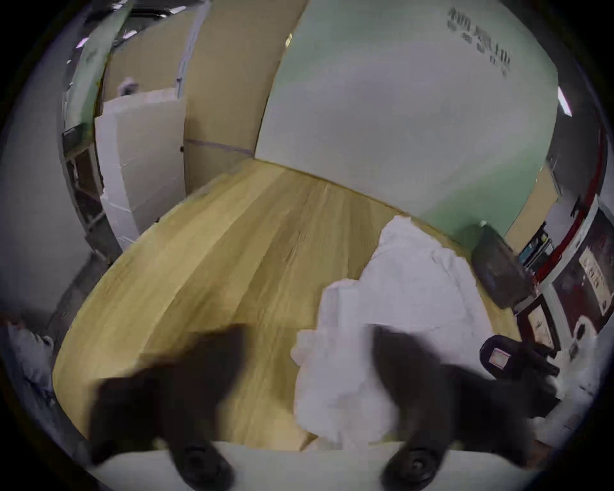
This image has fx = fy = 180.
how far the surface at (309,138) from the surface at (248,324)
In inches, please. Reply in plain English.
I'd say 20.1in.
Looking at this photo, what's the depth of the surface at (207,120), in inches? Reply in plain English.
The camera is 19.0in from the surface at (207,120).
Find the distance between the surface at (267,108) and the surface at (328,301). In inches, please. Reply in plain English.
Somewhere around 21.3in.
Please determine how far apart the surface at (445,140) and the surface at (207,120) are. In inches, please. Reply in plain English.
Close to 31.5in.
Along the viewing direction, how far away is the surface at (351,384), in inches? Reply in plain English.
Close to 5.7in.
